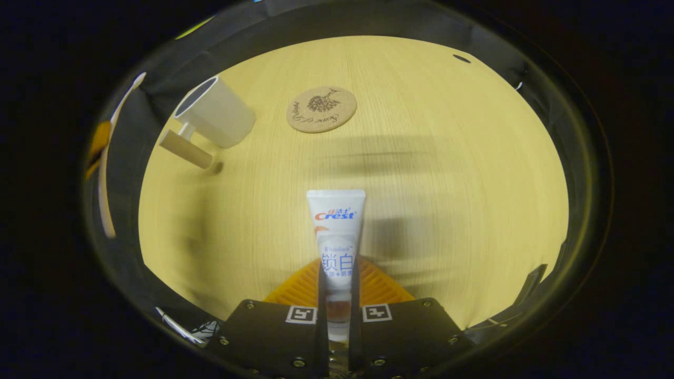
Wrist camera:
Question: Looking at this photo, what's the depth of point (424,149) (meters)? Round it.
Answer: I'd estimate 0.15 m.

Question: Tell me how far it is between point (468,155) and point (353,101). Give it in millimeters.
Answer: 154 mm

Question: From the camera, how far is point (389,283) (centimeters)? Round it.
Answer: Point (389,283) sits about 9 cm away.

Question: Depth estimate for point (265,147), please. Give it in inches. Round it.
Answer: Point (265,147) sits about 7 in away.

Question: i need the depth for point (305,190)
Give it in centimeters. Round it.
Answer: Its depth is about 16 cm.

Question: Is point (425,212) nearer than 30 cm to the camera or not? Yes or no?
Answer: yes

